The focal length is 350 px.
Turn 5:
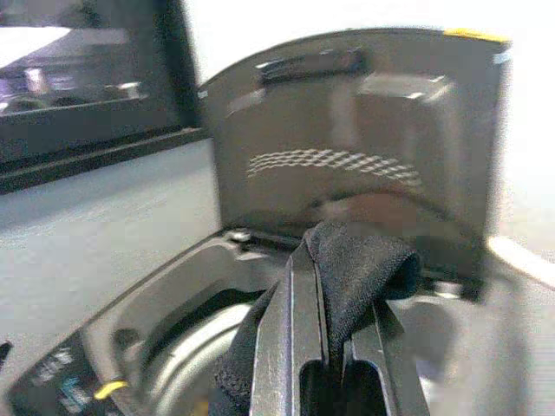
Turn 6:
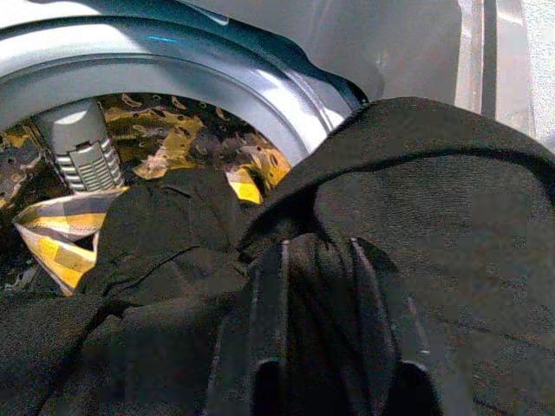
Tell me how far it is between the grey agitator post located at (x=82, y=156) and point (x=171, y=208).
approximately 204 millimeters
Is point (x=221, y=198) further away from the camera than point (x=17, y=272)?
no
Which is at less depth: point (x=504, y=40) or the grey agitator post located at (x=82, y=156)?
point (x=504, y=40)
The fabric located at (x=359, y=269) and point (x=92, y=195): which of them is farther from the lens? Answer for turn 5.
point (x=92, y=195)
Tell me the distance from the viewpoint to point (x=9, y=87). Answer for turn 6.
approximately 334 millimeters
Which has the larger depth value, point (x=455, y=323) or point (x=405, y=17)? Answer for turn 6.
point (x=405, y=17)
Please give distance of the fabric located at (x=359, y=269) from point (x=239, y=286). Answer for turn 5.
approximately 553 millimeters
